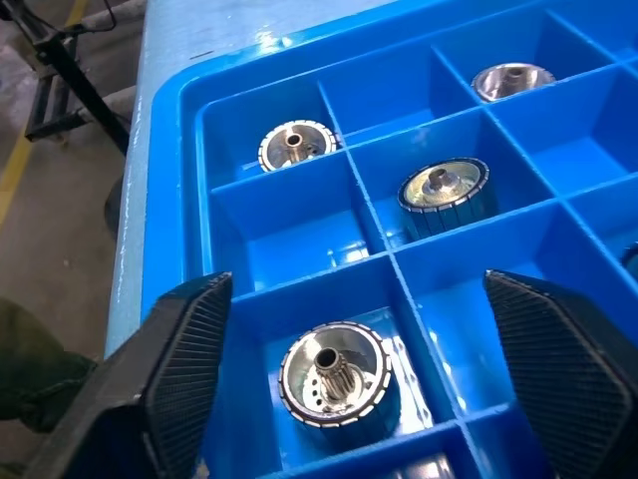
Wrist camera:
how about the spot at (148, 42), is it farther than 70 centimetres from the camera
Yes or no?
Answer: No
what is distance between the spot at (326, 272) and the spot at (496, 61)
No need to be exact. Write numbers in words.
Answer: Fifteen centimetres
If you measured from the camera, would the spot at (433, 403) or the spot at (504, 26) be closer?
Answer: The spot at (433, 403)
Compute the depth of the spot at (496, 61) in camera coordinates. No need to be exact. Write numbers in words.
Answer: Nineteen centimetres
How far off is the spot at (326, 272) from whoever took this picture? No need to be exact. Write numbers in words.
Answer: Twelve centimetres
